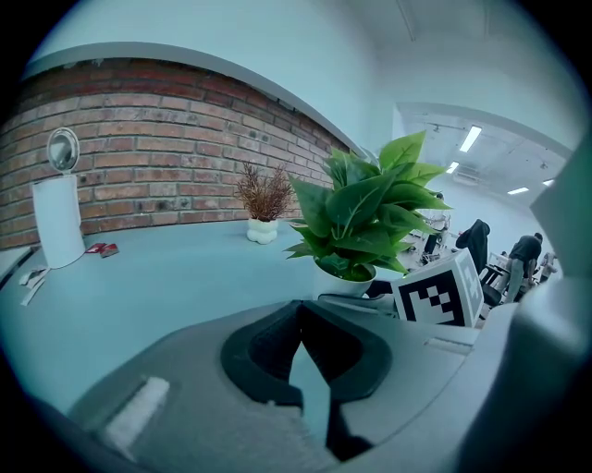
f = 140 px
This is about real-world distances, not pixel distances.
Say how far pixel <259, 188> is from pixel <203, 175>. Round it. Roughly 31 cm.
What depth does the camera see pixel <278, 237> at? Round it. 53 cm, roughly.
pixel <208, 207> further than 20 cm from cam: Yes.
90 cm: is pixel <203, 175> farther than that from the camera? No.
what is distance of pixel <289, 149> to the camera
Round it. The camera is 74 cm from pixel <289, 149>.
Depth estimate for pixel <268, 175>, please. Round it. 71 cm from the camera.
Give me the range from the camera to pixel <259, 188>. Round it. Approximately 40 cm.
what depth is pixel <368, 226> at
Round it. 16 cm from the camera.
